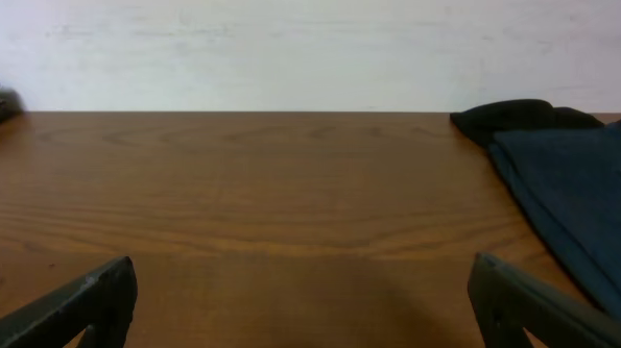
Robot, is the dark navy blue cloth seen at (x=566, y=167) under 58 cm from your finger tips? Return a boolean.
true
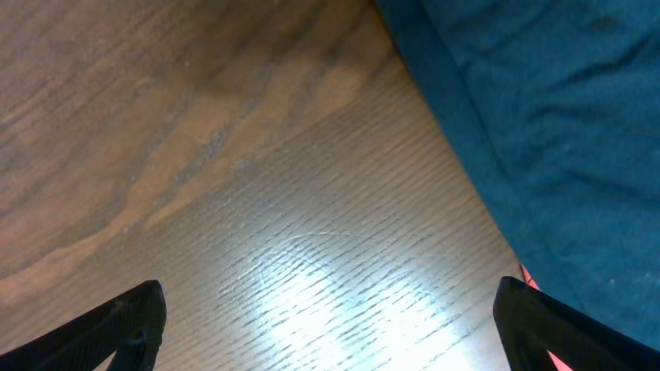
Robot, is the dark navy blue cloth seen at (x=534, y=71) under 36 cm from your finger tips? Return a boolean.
true
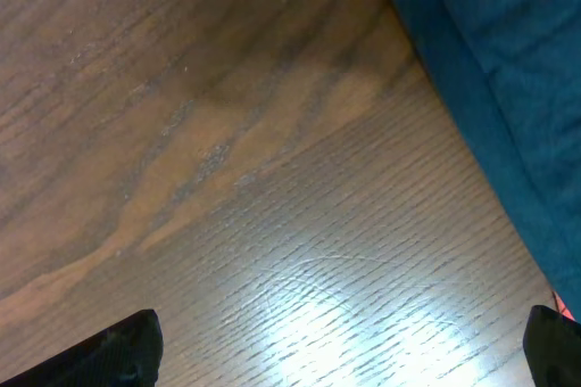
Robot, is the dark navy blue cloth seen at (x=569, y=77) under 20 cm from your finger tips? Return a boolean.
true
